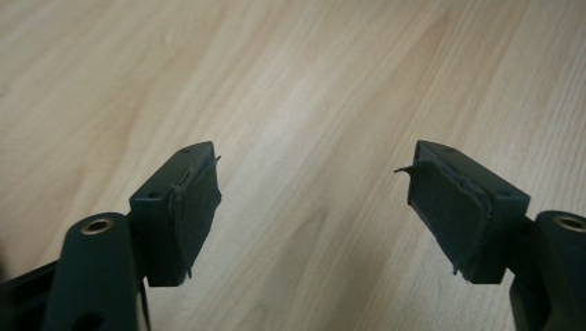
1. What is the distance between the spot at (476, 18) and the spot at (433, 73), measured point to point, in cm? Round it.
I get 5 cm.
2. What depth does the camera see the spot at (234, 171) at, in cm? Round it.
It's 16 cm away.
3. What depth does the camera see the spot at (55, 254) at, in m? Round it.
Approximately 0.15 m.
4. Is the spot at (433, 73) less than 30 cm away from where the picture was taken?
Yes.
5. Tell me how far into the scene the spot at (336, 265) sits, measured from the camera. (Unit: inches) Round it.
I'd estimate 5 in.
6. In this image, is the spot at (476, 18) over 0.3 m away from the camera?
No.
